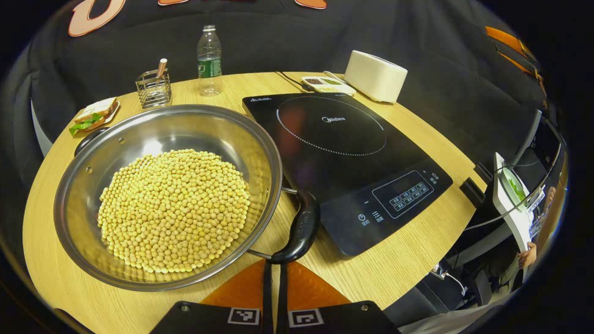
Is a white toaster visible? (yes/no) yes
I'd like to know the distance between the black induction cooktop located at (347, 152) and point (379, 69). approximately 44.9 cm
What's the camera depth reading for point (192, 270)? approximately 13.9 cm
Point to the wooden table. (384, 262)
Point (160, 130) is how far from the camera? approximately 23.2 cm
